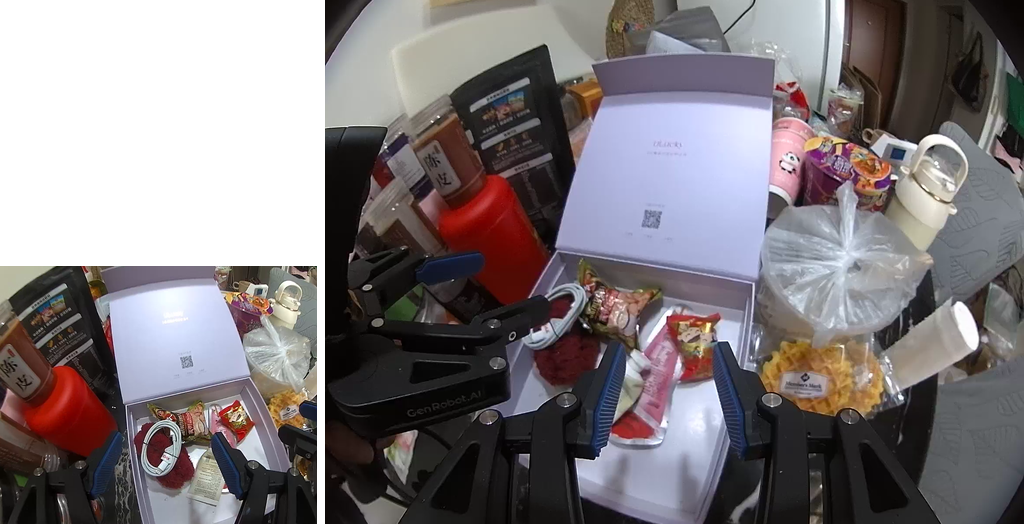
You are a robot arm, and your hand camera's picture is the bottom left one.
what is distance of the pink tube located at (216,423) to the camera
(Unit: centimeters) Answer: 25.1 centimeters
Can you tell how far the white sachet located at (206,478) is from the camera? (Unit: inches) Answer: 7.8 inches
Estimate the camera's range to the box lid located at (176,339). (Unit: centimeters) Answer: 24.2 centimeters
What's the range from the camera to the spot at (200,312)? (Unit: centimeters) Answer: 24.3 centimeters
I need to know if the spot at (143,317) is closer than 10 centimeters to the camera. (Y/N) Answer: N
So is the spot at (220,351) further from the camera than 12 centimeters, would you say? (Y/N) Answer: Y
